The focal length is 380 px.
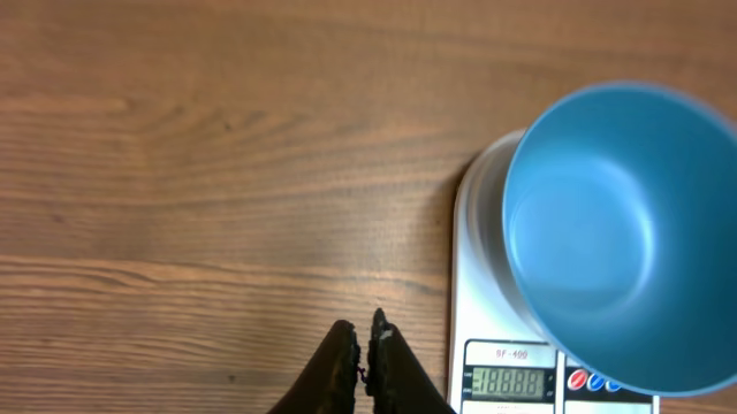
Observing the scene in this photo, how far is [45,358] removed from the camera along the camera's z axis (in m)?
0.24

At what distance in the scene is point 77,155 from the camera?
0.27 meters

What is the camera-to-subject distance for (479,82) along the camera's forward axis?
0.32 meters

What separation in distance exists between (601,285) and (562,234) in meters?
0.04

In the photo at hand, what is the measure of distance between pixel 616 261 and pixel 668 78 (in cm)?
21.1

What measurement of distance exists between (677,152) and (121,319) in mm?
381

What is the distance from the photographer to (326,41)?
0.31 metres

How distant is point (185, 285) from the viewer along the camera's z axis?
0.856ft

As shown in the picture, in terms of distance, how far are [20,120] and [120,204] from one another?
0.323 feet

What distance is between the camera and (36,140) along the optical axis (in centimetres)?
27.0

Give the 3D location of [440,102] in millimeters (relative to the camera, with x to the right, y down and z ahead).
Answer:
(59, -88, 313)

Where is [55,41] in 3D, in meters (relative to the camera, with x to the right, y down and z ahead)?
(-0.243, -0.128, 0.287)

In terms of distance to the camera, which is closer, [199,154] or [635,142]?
[635,142]

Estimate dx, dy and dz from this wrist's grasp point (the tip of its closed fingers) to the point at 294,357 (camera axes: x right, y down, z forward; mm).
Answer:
(-52, 70, 164)

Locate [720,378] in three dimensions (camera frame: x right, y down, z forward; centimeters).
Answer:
(17.5, 8.6, 18.6)

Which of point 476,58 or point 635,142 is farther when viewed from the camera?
point 476,58

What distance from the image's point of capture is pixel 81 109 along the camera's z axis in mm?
278

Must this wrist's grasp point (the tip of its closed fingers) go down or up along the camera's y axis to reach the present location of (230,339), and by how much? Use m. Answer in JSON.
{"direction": "down", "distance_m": 0.058}

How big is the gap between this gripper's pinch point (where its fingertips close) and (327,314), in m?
0.18

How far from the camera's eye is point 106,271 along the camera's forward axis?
25.7 centimetres

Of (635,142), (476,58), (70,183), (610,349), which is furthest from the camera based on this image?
(476,58)

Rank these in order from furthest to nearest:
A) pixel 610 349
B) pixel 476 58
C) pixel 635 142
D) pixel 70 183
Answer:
pixel 476 58, pixel 70 183, pixel 635 142, pixel 610 349

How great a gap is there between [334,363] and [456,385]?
0.698ft

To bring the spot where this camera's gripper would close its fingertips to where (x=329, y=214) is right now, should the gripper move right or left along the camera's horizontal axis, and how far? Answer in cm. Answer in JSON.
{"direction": "left", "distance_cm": 2.9}

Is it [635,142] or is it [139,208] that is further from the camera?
[139,208]

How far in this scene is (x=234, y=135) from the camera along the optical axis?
287mm

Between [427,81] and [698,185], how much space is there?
0.20 meters
